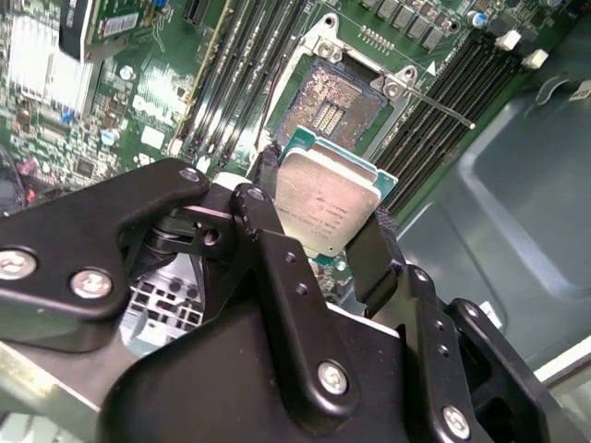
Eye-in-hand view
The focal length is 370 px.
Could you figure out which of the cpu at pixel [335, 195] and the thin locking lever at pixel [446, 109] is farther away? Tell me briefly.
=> Looks like the thin locking lever.
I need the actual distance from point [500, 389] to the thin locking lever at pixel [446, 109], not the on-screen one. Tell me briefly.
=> Straight line: 174 mm.
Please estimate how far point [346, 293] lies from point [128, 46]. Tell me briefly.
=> Close to 238 mm.
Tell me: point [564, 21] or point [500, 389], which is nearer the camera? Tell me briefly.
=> Point [500, 389].
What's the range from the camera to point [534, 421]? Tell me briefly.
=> Its depth is about 83 mm.
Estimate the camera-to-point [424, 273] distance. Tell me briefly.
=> Close to 125 mm.
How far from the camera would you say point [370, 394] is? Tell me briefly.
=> Its depth is about 72 mm.
